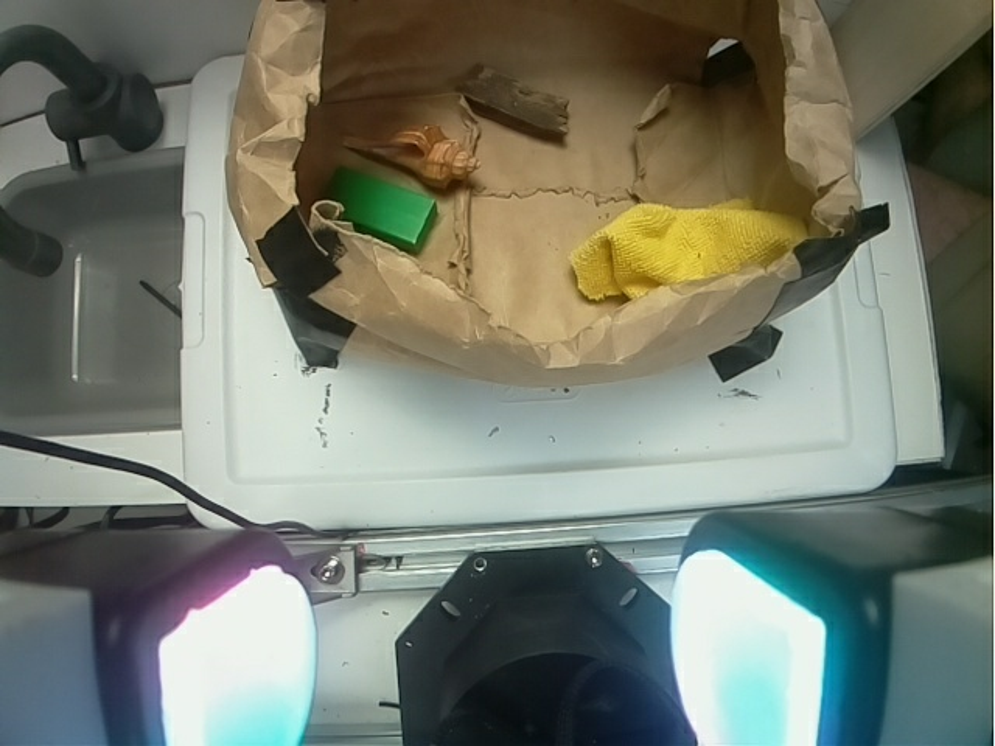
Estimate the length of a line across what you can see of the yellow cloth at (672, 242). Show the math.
Physical size ≈ 10.3 cm
Edges: (573, 267), (785, 214)
Size in pixels = √((785 - 573)² + (267 - 214)²) = 219 px
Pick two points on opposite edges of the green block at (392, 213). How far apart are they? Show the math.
Physical size ≈ 6.2 cm
Edges: (329, 191), (429, 227)
Size in pixels = √((429 - 329)² + (227 - 191)²) = 106 px
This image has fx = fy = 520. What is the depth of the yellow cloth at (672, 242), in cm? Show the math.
Depth = focal length × physical size / size in pixels = 520 × 10.3 / 219 = 24.5 cm
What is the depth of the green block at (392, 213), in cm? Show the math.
Depth = focal length × physical size / size in pixels = 520 × 6.2 / 106 = 30.4 cm
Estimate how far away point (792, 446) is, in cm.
28.2
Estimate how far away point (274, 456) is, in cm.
29.2
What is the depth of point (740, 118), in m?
0.283
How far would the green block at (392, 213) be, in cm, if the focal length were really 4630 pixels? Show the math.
Depth = focal length × physical size / size in pixels = 4630 × 6.2 / 106 = 270.8 cm
